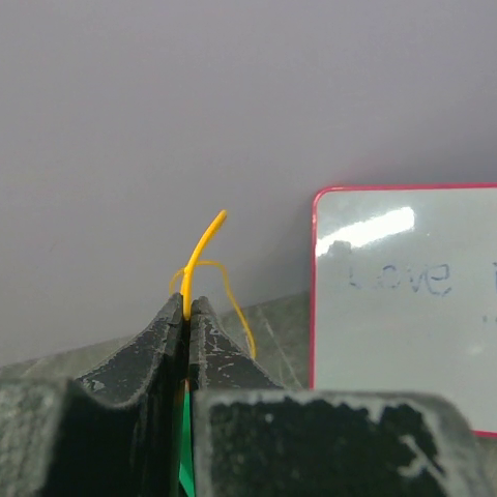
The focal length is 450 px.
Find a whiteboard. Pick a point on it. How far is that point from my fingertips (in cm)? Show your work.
Where the fingertips would meet: at (190, 303), depth ≈ 14.9 cm
Whiteboard: at (479, 295), depth ≈ 52.6 cm
Ahead = object depth - fingertip depth = 52.6 - 14.9 = 37.7 cm
Right of the fingertips ≈ 32.7 cm
Down from the fingertips ≈ 3.5 cm
Straight-line distance = √(ahead² + right² + down²) = √(37.7² + 32.7² + 3.5²) = 50.0 cm
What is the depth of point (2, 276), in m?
0.578
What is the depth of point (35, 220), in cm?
52.4
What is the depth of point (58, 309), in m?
0.642
